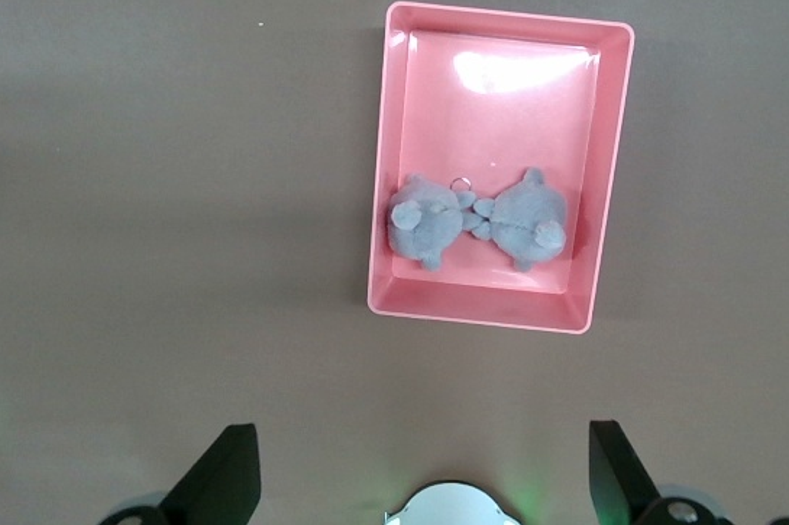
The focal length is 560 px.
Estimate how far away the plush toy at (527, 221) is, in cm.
63.1
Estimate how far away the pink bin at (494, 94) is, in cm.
58.7
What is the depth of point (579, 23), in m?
0.545
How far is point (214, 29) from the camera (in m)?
0.642
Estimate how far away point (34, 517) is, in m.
0.792
